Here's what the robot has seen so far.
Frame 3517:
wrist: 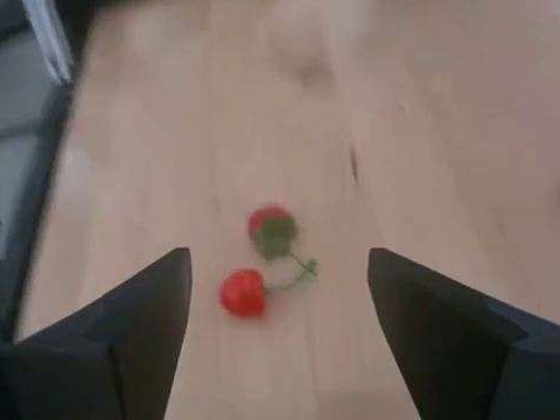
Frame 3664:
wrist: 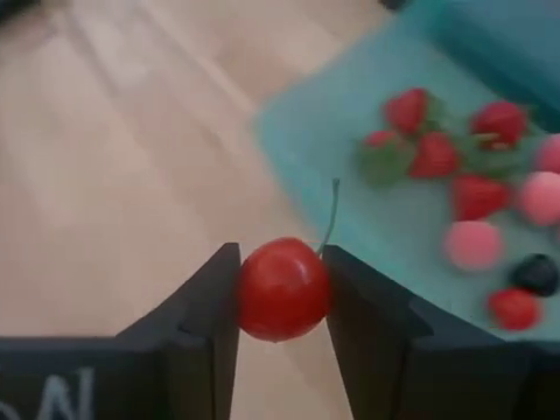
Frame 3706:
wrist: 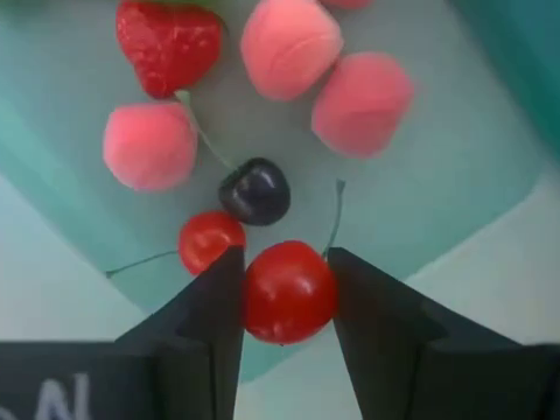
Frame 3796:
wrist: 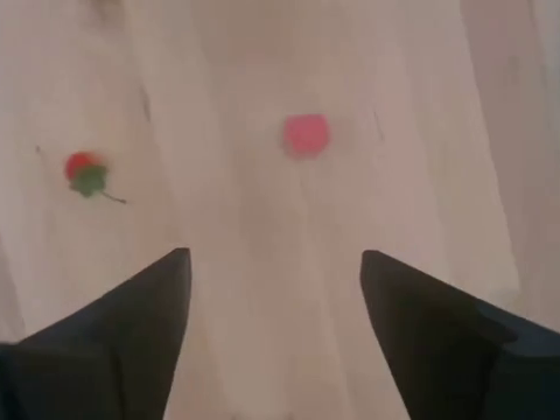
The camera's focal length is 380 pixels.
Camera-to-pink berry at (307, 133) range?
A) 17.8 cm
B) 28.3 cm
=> B
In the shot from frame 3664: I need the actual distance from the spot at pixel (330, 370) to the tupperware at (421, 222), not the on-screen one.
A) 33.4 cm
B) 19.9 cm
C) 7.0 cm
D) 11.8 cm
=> D
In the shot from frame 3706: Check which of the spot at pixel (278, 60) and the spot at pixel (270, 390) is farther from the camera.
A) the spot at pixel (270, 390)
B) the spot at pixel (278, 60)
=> A
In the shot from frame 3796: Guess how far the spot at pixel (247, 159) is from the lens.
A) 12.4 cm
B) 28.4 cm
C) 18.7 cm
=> B
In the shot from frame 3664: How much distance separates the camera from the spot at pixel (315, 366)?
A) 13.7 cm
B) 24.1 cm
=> B
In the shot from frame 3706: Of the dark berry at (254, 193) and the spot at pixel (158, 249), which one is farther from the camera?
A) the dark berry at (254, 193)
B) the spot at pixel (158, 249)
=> B
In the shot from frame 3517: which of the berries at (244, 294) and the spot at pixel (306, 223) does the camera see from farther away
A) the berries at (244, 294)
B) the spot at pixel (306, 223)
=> B
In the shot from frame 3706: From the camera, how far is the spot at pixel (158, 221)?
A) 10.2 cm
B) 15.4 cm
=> B
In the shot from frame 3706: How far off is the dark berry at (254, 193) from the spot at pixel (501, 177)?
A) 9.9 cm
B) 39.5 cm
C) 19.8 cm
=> A
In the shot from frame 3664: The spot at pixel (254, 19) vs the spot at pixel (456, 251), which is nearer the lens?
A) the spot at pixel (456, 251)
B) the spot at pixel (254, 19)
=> A
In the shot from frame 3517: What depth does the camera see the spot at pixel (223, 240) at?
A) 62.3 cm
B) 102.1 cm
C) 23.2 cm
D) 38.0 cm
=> C
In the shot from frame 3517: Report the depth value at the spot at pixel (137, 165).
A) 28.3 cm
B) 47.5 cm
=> A
